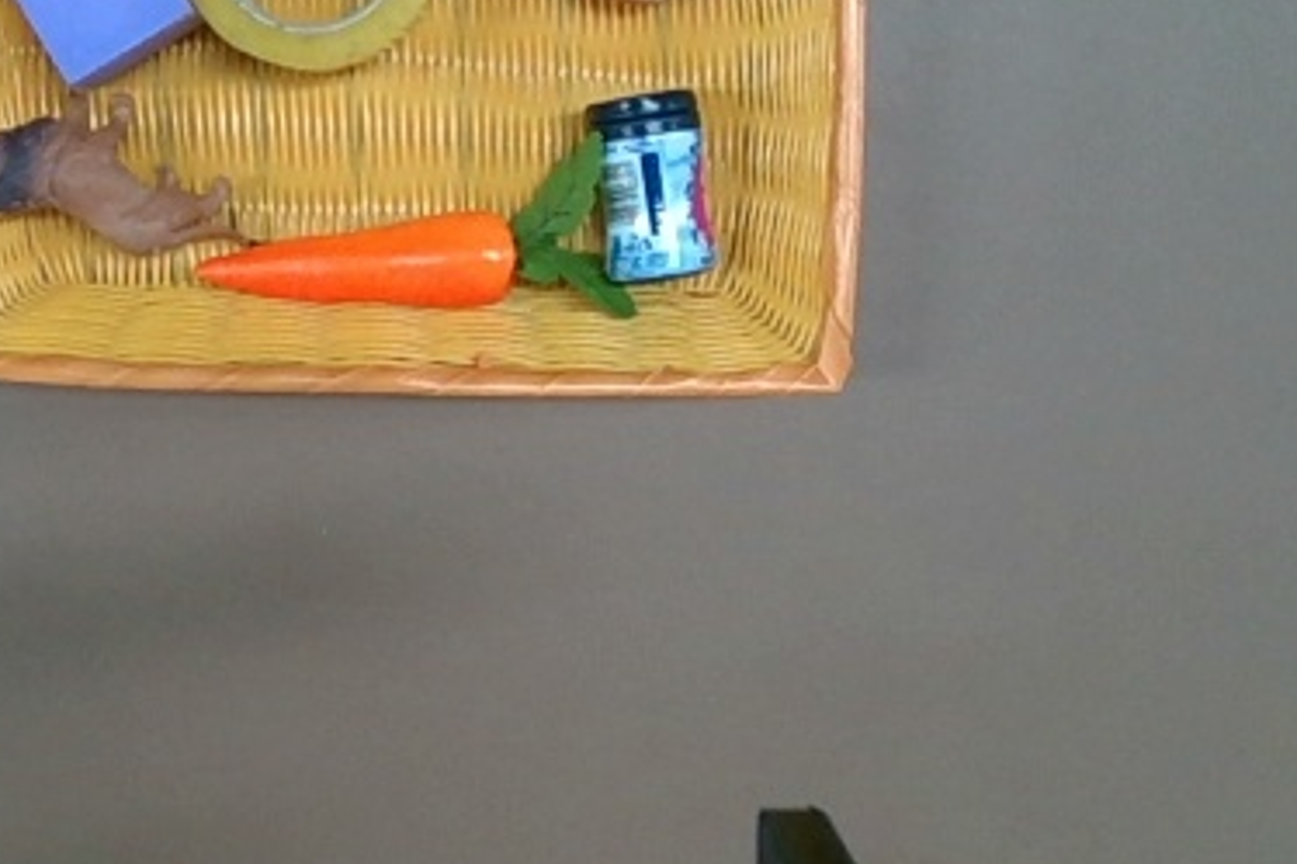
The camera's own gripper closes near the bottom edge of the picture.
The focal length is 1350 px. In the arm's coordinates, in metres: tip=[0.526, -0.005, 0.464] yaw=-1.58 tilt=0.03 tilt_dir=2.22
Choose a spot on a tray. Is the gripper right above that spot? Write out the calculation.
Tray: pixel (379, 369)
Where the gripper would land: (445, 353)
Error right in the picture ≈ -0.028 m
Error up in the picture ≈ -0.005 m
Picture right, in the arm's axes = (cos(yaw), sin(yaw)) = (cos(-1.58), sin(-1.58)) = (-0.009, -1.000)
Picture up, in the arm's axes = (-sin(yaw), cos(yaw)) = (1.000, -0.009)
Move = error right × picture right + error up × picture up = -0.028 × (-0.009, -1.000) + (-0.005) × (1.000, -0.009) = (-0.005, 0.028) m
Target = tip + move = (0.526, -0.005) + (-0.005, 0.028) = (0.521, 0.023) m
Distance to move = √((-0.005)² + 0.028²) = 0.028 m
Lined up (within 0.02 m)? 0.028 ≥ 0.02, so no
